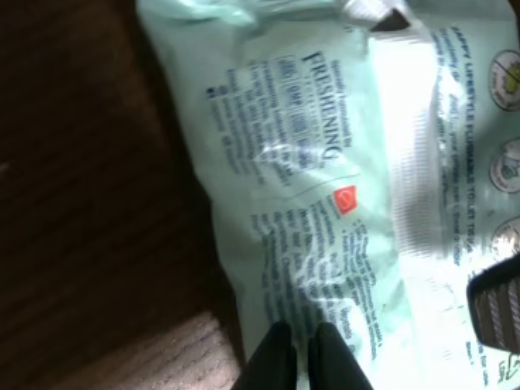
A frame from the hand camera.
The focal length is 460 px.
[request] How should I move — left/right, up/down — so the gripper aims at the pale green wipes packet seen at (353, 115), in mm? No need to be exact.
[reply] Right by 11 millimeters and up by 47 millimeters
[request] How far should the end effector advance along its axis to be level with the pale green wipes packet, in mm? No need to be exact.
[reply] 11 millimeters
